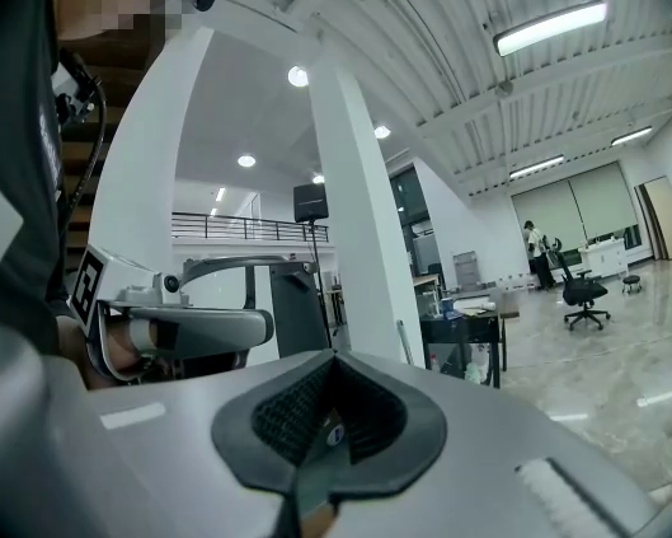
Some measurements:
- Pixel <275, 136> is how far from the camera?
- about 425.1 centimetres
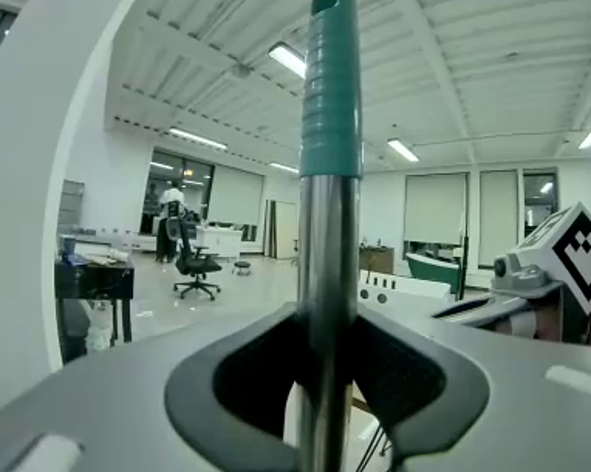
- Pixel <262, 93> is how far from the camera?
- about 254.7 centimetres
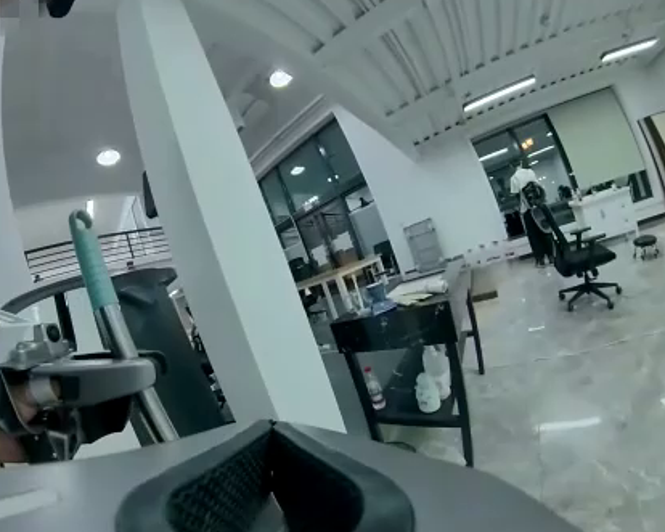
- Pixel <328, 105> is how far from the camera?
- about 584.2 centimetres
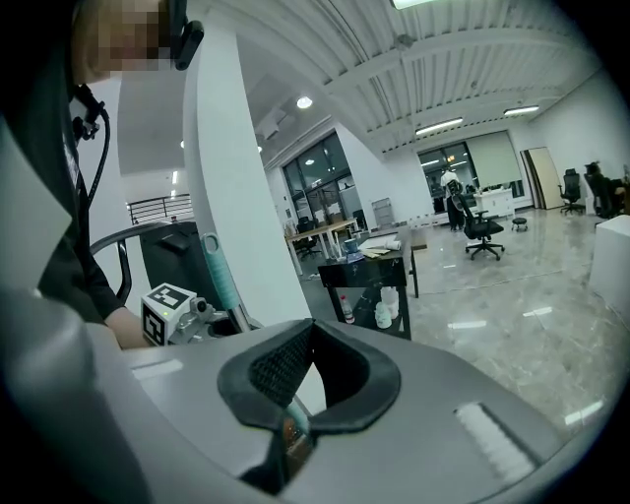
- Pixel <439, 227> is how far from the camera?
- about 389.2 centimetres
